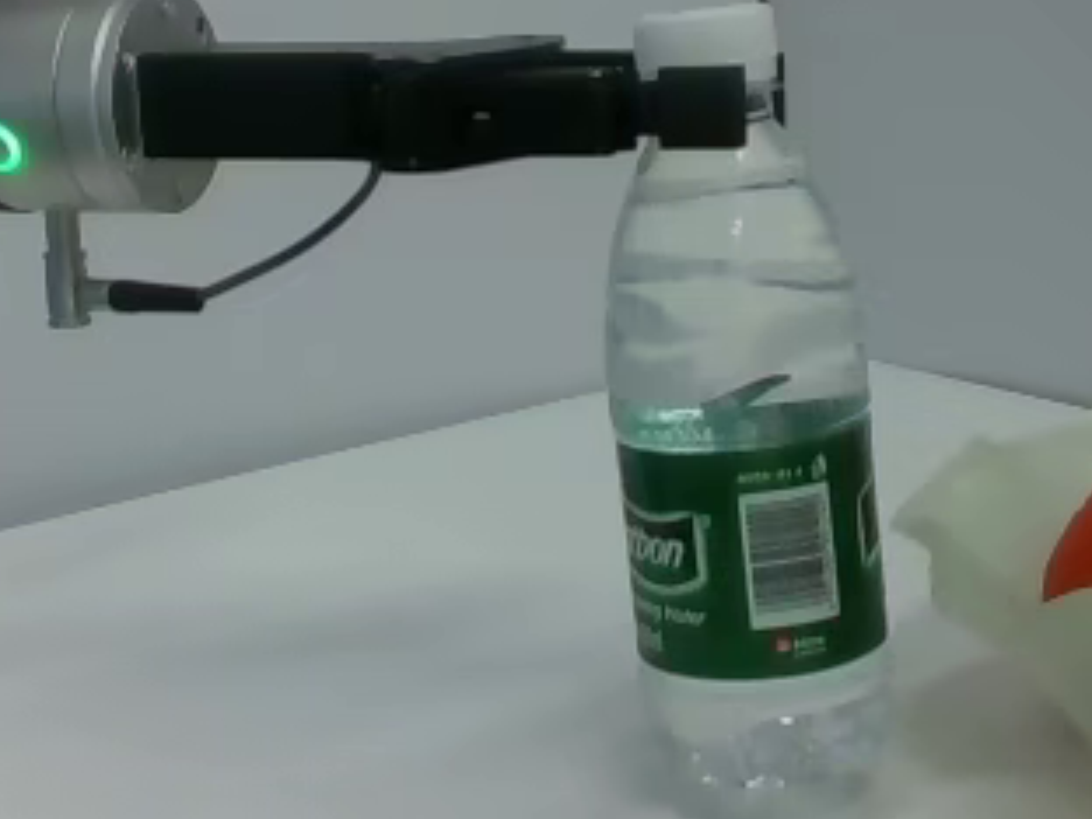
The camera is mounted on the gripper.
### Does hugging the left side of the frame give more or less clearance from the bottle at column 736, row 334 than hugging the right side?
more

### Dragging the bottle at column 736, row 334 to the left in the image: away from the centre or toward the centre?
toward the centre

